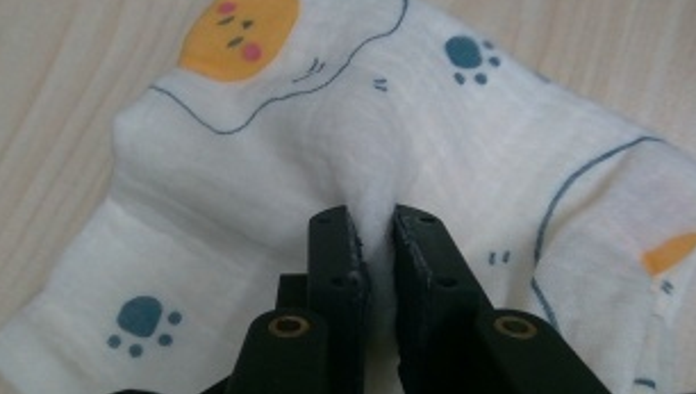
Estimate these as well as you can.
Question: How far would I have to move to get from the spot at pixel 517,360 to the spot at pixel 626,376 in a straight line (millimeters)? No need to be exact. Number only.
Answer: 45

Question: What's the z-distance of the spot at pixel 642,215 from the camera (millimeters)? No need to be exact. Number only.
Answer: 99

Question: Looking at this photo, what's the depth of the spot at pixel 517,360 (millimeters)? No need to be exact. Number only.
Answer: 64

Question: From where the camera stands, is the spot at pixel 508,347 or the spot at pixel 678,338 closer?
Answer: spot at pixel 508,347

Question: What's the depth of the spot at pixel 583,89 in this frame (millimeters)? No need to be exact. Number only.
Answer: 141

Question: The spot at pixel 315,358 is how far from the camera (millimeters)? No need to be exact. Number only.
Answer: 63

